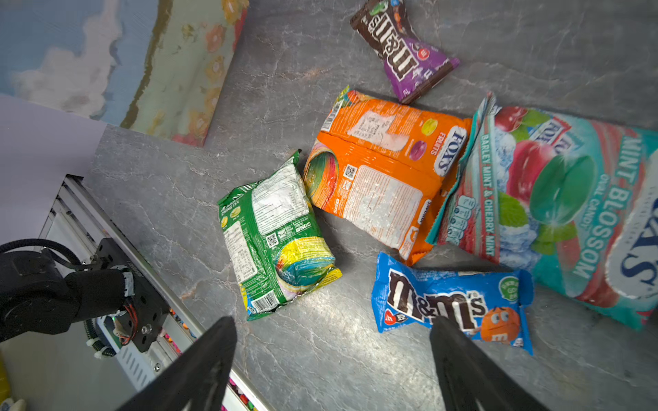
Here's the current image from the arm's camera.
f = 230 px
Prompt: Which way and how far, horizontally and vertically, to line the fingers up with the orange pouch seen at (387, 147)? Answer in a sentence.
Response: Move 5.0cm right and 3.4cm up.

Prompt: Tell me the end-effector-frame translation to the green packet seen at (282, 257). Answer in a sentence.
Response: Shift 5.1cm left, 6.6cm down and 12.2cm forward.

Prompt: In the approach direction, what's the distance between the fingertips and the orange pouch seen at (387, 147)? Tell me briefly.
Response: 14.5cm.

